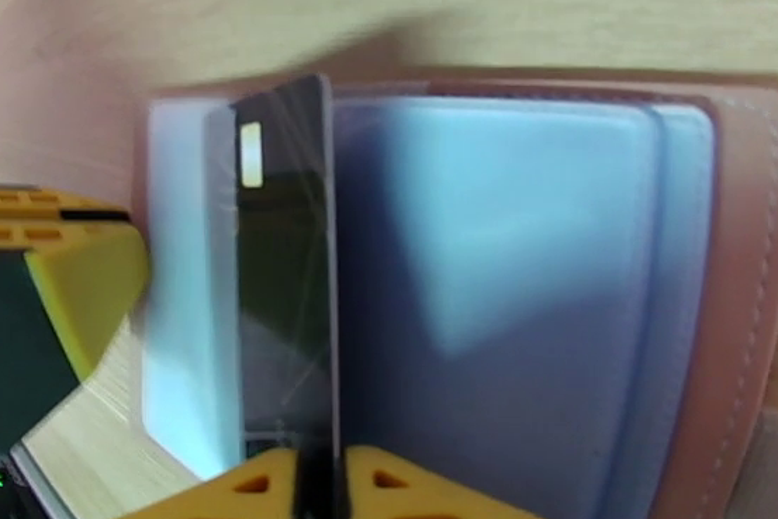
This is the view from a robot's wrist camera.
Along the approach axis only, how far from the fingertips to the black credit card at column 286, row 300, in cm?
1.7 cm.
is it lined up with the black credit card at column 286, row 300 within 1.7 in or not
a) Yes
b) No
a)
